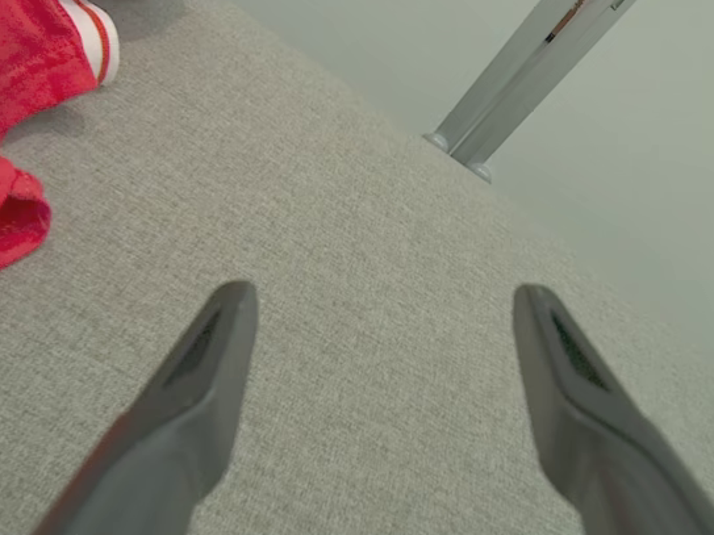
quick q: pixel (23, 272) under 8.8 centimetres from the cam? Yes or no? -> no
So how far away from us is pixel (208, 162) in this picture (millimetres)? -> 282 millimetres
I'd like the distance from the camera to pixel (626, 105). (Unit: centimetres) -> 72.0 centimetres
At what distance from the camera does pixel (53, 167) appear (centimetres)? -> 23.6 centimetres
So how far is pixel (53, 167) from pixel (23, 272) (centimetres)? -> 5.1 centimetres
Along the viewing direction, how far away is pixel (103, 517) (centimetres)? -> 6.6 centimetres
